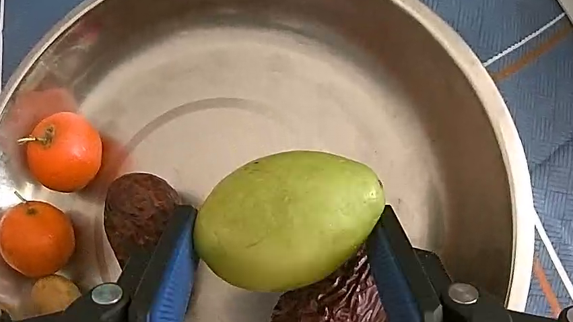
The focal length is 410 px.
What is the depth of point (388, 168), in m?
0.155
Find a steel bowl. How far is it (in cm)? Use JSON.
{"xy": [212, 61], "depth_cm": 18.5}
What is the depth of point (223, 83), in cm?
18.2
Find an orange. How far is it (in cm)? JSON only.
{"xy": [36, 240], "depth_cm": 14.0}
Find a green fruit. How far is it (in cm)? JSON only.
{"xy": [290, 216], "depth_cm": 9.8}
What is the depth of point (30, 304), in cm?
14.6
